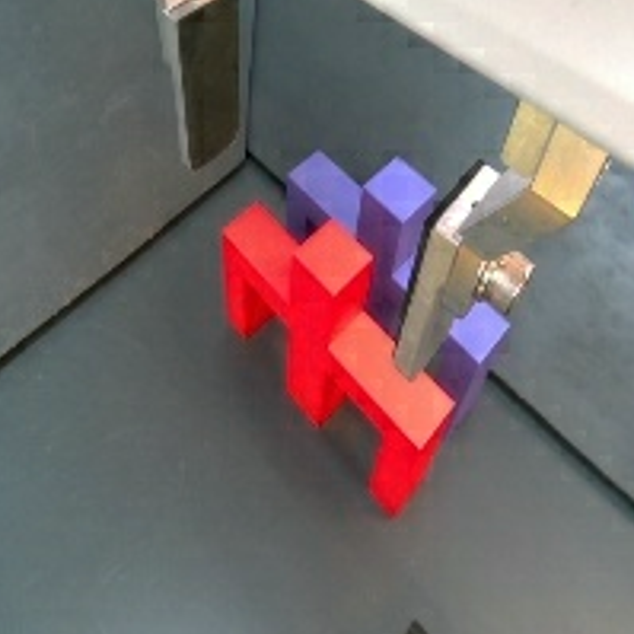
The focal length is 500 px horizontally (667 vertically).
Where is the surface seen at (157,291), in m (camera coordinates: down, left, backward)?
(-0.015, 0.122, -0.373)

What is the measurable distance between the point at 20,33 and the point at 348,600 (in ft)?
1.150

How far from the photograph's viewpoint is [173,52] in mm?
123

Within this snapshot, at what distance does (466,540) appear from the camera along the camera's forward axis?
305mm

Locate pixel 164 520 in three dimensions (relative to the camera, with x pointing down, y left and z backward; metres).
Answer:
(0.092, 0.092, -0.290)

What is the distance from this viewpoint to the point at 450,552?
300 millimetres

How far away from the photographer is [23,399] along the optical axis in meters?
0.318

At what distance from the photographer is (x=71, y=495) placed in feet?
0.954

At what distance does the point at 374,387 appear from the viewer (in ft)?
0.876

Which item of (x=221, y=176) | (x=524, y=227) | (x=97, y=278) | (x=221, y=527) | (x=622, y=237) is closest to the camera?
(x=524, y=227)

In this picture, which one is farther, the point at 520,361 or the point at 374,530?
the point at 520,361

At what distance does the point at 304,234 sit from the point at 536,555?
213 millimetres

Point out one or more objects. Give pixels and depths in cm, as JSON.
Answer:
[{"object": "dark floor", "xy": [65, 527], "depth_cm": 28.1}]

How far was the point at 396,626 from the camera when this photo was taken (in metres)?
0.277

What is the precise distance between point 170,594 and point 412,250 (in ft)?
0.680

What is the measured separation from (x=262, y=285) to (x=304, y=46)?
201mm

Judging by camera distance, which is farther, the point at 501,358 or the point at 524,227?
the point at 501,358

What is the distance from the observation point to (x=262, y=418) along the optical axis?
330 mm
